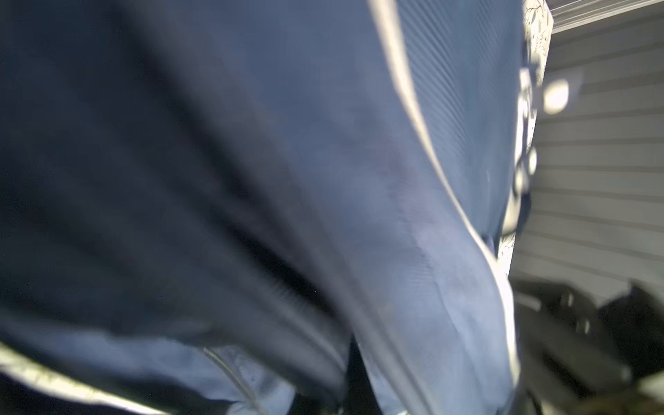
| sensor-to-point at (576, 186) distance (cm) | 57.7 |
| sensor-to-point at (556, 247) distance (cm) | 60.8 |
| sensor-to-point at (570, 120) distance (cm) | 58.5 |
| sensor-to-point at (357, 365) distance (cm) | 7.2 |
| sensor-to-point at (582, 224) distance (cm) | 57.0 |
